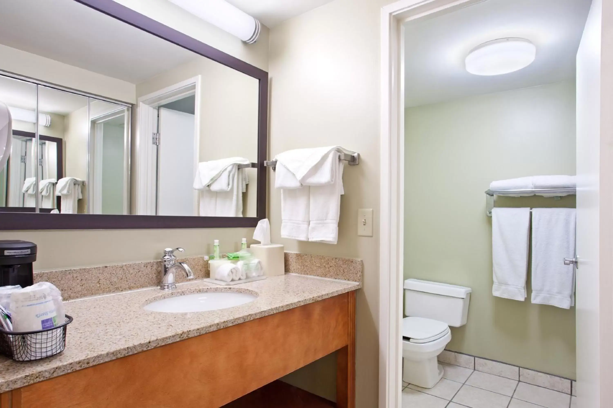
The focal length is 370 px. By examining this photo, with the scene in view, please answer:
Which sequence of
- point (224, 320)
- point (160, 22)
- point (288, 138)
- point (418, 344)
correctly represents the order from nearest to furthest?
point (224, 320), point (160, 22), point (288, 138), point (418, 344)

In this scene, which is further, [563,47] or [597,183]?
[563,47]

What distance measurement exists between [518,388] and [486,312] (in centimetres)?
51

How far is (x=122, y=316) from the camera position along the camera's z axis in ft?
3.31

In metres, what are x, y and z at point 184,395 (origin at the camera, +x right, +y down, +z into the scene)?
(-0.30, 0.47, 0.91)

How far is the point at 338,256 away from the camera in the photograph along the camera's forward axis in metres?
1.66

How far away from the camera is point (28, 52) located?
1.16m

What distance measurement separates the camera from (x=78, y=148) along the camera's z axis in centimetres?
124

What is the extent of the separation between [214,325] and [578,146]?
1.69 metres

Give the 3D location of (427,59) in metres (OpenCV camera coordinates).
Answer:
(0.73, -0.87, 2.22)

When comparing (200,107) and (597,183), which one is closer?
(597,183)

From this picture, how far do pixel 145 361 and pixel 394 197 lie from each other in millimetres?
1077

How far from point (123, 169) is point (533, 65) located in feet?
7.73

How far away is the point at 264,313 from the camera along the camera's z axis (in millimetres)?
1100

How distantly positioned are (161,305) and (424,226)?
232cm

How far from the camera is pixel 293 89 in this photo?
187 centimetres

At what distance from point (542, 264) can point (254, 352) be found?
2186 millimetres

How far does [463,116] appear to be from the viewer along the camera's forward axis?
2883mm

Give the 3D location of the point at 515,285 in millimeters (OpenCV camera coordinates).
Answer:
(1433, 557, 2529)

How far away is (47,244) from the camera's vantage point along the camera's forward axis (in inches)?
46.0

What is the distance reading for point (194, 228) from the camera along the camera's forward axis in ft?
5.29

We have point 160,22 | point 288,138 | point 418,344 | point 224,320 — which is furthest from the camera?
point 418,344

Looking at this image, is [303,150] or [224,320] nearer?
[224,320]
